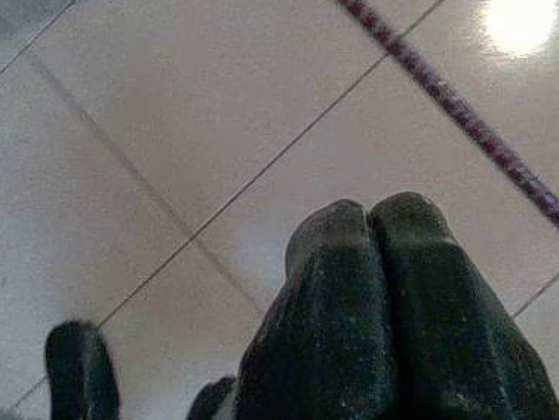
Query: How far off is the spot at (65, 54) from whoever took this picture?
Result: 69.1 cm
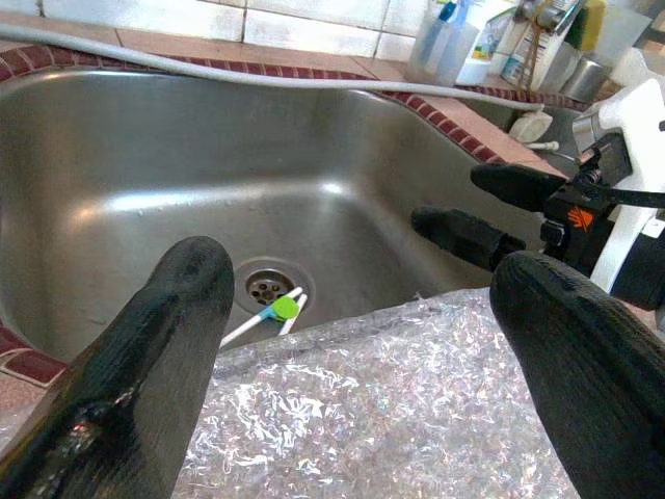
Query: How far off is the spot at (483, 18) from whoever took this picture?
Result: 54.2 cm
